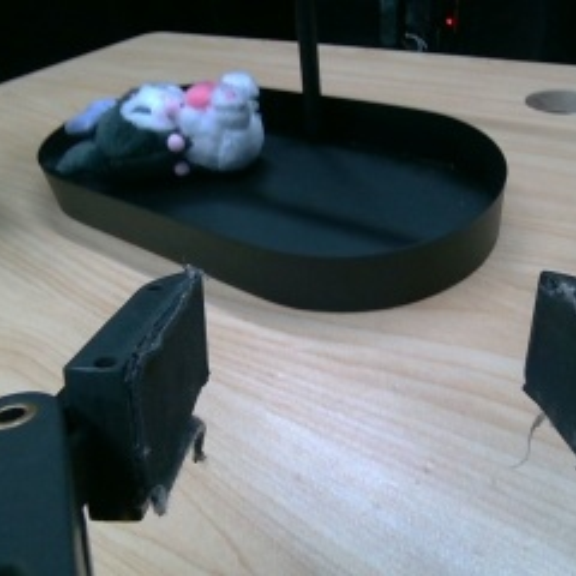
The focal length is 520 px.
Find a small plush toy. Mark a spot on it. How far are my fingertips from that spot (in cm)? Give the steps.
Where the fingertips would meet: pixel (366, 318), depth ≈ 11.2 cm
Small plush toy: pixel (154, 133), depth ≈ 29.9 cm
Forward = object depth − fingertip depth = 29.9 − 11.2 = 18.7 cm
Right of the fingertips ≈ -10.7 cm
Down from the fingertips ≈ -9.5 cm
Straight-line distance = √(forward² + right² + down²) = √(18.7² + (-10.7)² + (-9.5)²) = 23.5 cm
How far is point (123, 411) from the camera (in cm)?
6.8
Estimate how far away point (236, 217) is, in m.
0.291
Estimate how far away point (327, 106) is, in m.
0.337
